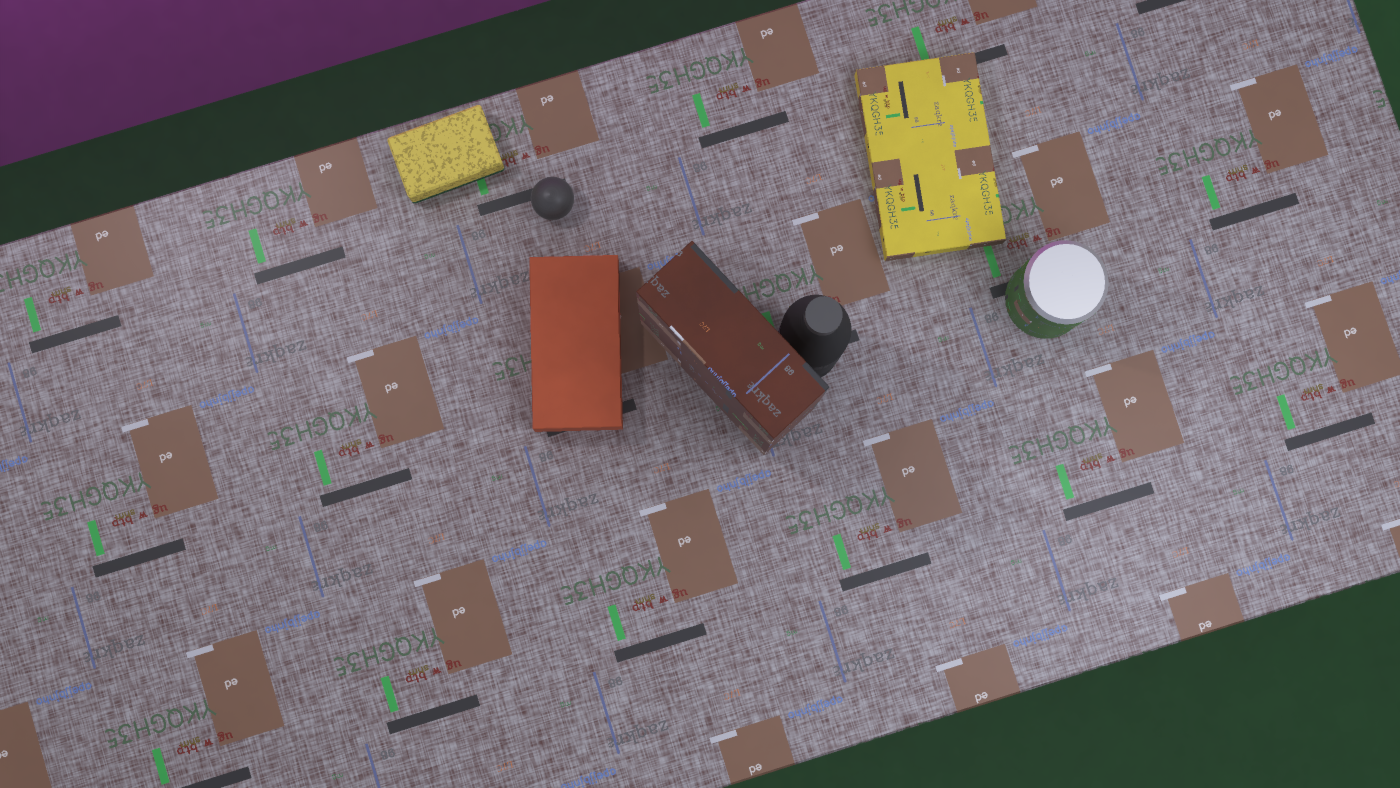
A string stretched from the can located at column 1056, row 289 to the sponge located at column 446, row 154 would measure 56 cm.
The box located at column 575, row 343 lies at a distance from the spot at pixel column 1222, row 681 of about 127 cm.
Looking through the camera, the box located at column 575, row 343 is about 180 cm away.
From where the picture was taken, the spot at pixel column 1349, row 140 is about 186 cm away.
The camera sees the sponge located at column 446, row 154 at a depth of 182 cm.
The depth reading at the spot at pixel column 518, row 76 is 275 cm.
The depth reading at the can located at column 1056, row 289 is 173 cm.
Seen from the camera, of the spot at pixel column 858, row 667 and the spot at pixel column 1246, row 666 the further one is the spot at pixel column 1246, row 666.
